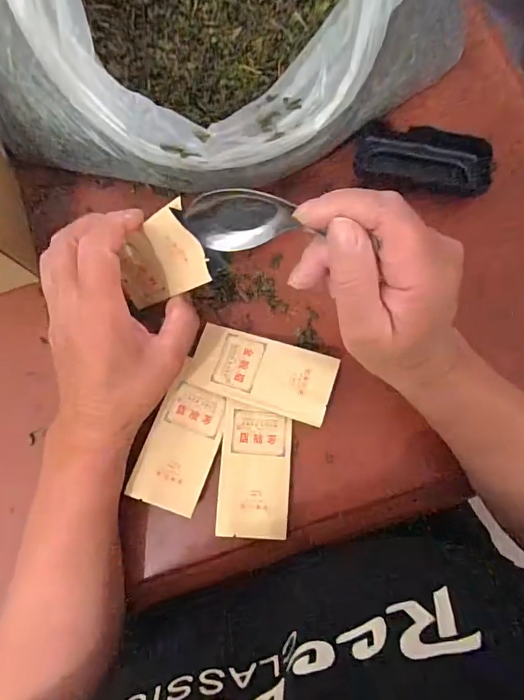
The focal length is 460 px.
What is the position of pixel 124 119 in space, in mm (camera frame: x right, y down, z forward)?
(-82, -138, 277)

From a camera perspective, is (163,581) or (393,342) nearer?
(393,342)

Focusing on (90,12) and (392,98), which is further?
(392,98)

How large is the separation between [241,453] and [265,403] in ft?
0.14

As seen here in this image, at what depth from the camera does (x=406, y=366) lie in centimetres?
25.8

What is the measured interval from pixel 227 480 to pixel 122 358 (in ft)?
0.40

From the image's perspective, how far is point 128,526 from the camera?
34.9cm

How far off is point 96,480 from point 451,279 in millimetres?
243

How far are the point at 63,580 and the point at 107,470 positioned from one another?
0.243 ft

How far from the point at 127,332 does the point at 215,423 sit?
10.9 centimetres

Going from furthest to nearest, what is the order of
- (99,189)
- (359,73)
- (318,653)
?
(99,189) → (359,73) → (318,653)

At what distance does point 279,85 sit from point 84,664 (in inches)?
16.27

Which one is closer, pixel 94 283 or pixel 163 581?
pixel 94 283

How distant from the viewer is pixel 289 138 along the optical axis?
12.42 inches

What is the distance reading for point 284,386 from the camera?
0.35 metres

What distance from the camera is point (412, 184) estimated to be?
395 millimetres

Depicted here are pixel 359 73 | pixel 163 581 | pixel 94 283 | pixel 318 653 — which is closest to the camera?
pixel 318 653

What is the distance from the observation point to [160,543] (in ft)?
1.15

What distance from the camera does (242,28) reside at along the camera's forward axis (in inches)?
14.22

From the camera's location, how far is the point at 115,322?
0.896 feet

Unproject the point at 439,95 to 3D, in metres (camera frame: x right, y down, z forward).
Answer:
(0.160, -0.229, 0.416)

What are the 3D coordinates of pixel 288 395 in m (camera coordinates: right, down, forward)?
(0.020, 0.034, 0.345)

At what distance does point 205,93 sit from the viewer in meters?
0.36
